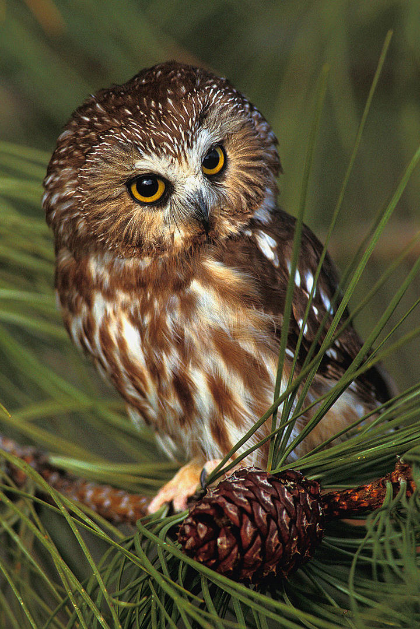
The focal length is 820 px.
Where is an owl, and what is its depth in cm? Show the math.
Location: (191, 269)
Edges: (121, 87), (263, 464)
Apparent size = sqrt((263 - 121)^2 + (464 - 87)^2) = 403 px
Actual size: about 14.7 cm
Depth = focal length * actual size / apparent size = 820 * 14.7 / 403 = 29.9 cm
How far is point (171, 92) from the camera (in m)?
0.291
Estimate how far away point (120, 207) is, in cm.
29.2
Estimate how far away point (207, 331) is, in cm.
29.2
